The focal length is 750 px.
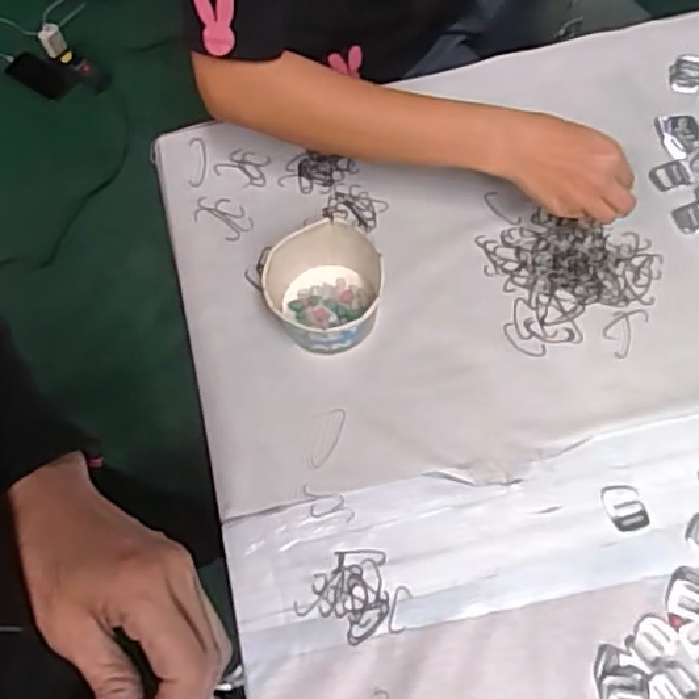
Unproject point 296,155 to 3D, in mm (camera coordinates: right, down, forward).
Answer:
(-50, -183, 689)

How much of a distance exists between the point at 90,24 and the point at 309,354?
5.079ft

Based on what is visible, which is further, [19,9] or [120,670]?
[19,9]

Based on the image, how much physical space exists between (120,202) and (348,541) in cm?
126.0

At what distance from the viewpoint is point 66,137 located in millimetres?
1712

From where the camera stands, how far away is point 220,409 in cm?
61.9

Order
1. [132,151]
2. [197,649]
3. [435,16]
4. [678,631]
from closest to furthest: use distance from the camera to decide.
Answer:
1. [197,649]
2. [678,631]
3. [435,16]
4. [132,151]

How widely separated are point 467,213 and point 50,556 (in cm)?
46.5

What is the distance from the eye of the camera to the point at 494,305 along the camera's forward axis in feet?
2.089

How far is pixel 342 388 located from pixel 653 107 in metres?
0.400

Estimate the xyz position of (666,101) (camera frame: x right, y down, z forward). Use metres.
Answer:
(0.299, -0.236, 0.704)

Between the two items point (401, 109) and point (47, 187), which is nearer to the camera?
point (401, 109)

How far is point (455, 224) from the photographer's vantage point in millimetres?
665

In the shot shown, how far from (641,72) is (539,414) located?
1.178 feet

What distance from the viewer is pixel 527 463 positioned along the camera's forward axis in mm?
593

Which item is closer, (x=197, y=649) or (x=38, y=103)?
(x=197, y=649)

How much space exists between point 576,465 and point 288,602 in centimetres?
24.0

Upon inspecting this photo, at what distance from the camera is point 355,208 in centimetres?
67.4

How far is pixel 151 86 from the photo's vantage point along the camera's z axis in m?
1.693

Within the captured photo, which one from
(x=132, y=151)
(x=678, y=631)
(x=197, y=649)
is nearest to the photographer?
(x=197, y=649)

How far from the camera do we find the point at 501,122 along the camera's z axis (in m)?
0.576

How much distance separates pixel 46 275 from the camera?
61.92 inches

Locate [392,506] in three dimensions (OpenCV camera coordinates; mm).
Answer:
(31, 117, 585)
